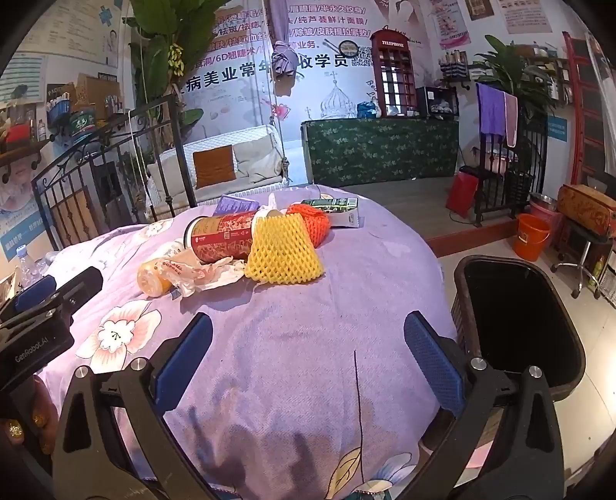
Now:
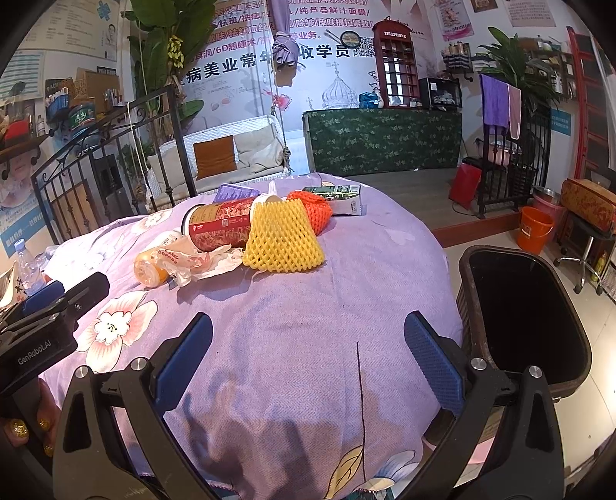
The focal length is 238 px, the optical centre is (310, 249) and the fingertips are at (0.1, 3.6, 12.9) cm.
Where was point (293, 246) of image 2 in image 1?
[293, 258]
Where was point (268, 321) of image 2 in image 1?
[269, 331]
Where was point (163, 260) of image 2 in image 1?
[167, 271]
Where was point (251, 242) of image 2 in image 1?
[253, 254]
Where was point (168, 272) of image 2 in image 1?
[172, 282]
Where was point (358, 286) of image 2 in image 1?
[355, 297]
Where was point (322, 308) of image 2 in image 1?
[321, 318]
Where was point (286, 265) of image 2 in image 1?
[286, 277]
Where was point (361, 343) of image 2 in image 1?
[358, 351]
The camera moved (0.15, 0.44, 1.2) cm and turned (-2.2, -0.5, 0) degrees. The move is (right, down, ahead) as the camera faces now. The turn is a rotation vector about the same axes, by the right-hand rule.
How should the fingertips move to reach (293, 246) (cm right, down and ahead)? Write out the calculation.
In image 1: (293, 258)
Lens distortion: small
Corrected for the turn = (293, 258) rotated by (2.2, 0.5, 0) degrees = (295, 249)
Disparity in y = 249 - 246 = 3 px, too small to triangulate
Depth ≈ 29.1 cm
Right of the camera ≈ -2.0 cm
Down from the camera ≈ -0.5 cm
Offset = (right, down, depth) - fingertips = (-2.0, -0.5, 29.1) - (0.1, 3.6, 12.9) = (-2.1, -4.1, 16.2) cm
Between the fingers? no
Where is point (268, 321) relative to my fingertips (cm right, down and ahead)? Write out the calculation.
In image 1: (269, 331)
Lens distortion: small
Corrected for the turn = (269, 331) rotated by (2.2, 0.5, 0) degrees = (272, 321)
Disparity in x = 272 - 268 = 4 px, too small to triangulate
Depth ≈ 22.9 cm
Right of the camera ≈ -4.2 cm
Down from the camera ≈ 7.2 cm
Offset = (right, down, depth) - fingertips = (-4.2, 7.2, 22.9) - (0.1, 3.6, 12.9) = (-4.3, 3.6, 10.0) cm
Between the fingers? no
